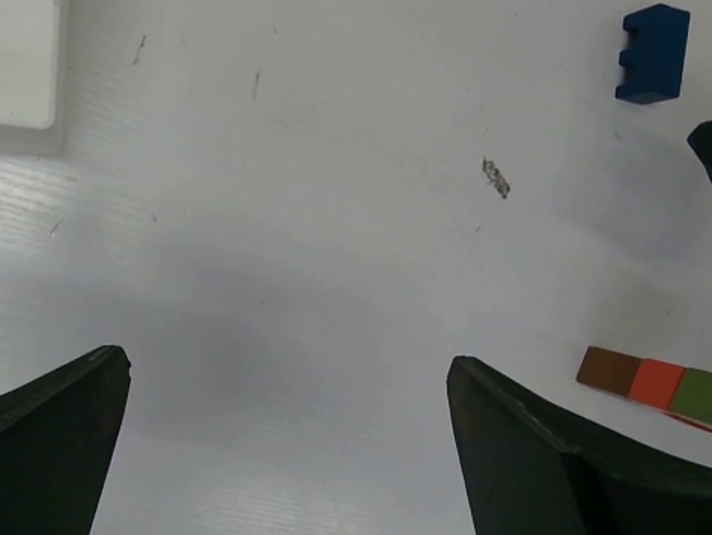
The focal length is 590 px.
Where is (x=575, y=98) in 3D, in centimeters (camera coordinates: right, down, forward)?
(15.5, -11.9, 43.7)

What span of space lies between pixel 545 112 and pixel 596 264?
4.76 inches

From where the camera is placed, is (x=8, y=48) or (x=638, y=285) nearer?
(x=8, y=48)

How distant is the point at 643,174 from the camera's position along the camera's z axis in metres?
0.47

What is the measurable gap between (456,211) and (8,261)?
27.0 cm

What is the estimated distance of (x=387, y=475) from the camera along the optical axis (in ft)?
1.29

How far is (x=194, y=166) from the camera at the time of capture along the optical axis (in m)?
0.32

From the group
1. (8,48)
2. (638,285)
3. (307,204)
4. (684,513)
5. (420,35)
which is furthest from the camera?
(638,285)

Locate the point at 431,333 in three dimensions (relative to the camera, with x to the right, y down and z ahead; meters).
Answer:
(0.050, 0.045, 0.399)

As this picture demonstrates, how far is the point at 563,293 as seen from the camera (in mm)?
447

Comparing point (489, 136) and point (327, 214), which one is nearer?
point (327, 214)

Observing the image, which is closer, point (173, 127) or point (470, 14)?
point (173, 127)

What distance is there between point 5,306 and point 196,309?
0.10 m

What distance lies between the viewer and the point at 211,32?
1.058 feet

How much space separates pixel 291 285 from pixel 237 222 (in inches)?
1.96

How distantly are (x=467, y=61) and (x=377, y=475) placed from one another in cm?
27.8

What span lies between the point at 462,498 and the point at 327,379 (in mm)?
145

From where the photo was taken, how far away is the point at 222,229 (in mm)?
333

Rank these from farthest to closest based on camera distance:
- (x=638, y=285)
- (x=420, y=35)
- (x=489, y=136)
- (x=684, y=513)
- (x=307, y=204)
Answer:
(x=638, y=285) > (x=489, y=136) > (x=420, y=35) > (x=307, y=204) > (x=684, y=513)

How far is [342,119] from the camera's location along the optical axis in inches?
14.17

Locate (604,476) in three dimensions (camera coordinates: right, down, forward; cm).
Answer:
(3.1, 2.6, 7.5)

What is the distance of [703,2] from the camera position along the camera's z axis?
1.587ft

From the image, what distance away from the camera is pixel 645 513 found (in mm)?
64
